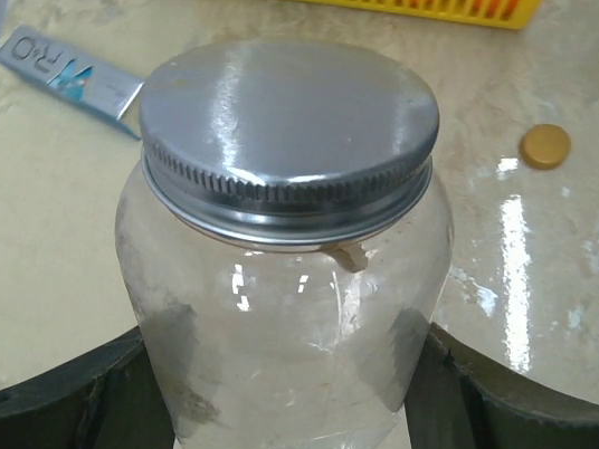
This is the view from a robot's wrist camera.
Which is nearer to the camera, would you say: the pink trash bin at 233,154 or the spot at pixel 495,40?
not found
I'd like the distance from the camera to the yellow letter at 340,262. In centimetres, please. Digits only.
yellow letter not found
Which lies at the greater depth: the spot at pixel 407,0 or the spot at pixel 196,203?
spot at pixel 407,0
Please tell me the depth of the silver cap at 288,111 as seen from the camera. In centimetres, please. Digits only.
7.2
